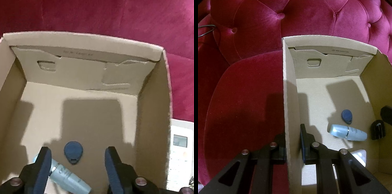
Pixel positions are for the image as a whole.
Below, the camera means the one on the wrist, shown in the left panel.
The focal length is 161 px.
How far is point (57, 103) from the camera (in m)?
0.269
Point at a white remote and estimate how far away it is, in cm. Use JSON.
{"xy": [181, 150], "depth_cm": 20.4}
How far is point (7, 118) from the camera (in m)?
0.243
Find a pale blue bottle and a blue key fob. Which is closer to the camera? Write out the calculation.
Pale blue bottle: at (67, 176), depth ~ 19.5 cm
Blue key fob: at (73, 152), depth ~ 22.7 cm
Comparison: 19.5 < 22.7
Closer to the camera: pale blue bottle
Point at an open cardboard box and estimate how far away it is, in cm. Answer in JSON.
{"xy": [81, 43], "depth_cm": 18.5}
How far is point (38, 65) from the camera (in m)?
0.244
